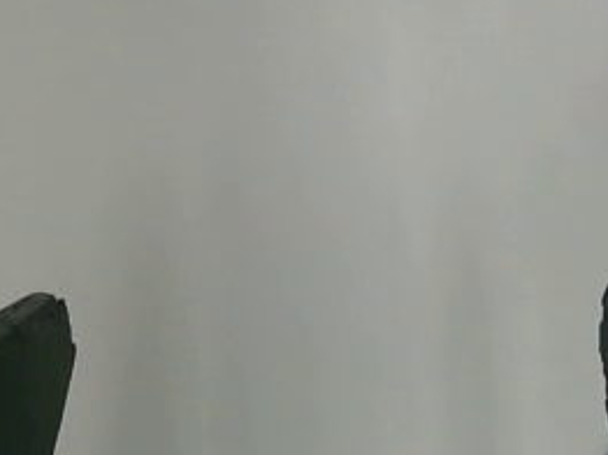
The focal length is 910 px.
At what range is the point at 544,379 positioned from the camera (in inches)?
14.70

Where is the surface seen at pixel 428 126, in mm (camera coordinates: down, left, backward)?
(-46, -57, -413)

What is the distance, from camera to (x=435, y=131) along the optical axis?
1.352 ft

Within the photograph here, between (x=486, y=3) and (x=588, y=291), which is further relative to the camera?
(x=486, y=3)

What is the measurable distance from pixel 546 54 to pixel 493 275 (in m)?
0.11

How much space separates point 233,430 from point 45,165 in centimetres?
14.8

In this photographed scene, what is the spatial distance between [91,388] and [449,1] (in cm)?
24.4

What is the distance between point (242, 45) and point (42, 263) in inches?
5.40

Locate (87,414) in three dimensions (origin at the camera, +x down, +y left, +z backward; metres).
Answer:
(0.076, 0.089, -0.376)

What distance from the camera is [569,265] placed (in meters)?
0.39

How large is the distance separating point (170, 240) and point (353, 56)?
0.12 meters

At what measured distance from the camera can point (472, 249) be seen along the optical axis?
0.39m

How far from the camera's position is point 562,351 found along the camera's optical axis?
377 millimetres

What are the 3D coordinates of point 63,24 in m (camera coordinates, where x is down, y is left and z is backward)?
(-0.099, 0.117, -0.440)

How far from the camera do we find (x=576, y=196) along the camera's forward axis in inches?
15.72

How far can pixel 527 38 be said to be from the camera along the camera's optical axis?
427 mm

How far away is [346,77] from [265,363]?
0.14 meters

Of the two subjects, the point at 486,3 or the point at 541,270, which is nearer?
the point at 541,270

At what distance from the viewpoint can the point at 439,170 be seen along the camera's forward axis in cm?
40.6

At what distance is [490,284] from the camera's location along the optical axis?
38.7 cm
